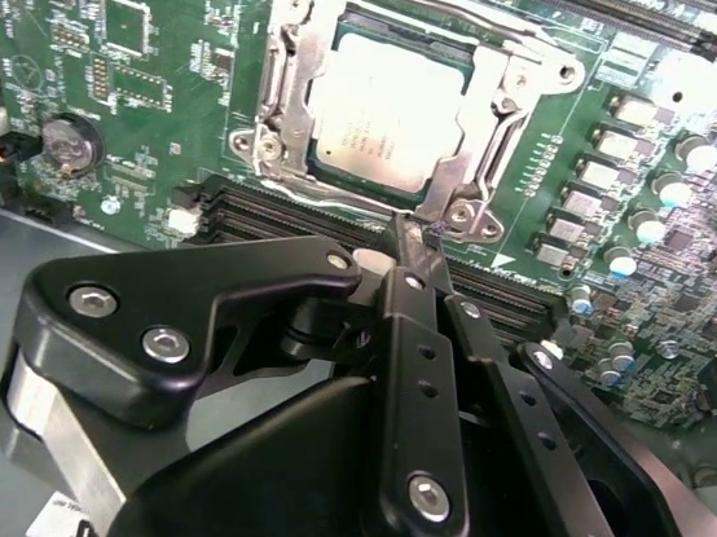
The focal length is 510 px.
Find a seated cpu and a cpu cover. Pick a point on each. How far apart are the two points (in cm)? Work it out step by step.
Seated cpu: at (390, 114), depth: about 15.9 cm
Cpu cover: at (467, 186), depth: about 17.0 cm
Difference in the image plane: about 3.3 cm
Depth difference = 17.0 - 15.9 = 1.1 cm
Total distance = sqrt(difference in the image plane^2 + depth difference^2) = sqrt(3.3^2 + 1.1^2) = 3.5 cm
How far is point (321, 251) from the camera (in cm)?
11.3
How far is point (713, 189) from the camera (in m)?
0.158
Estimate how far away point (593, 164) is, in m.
0.155
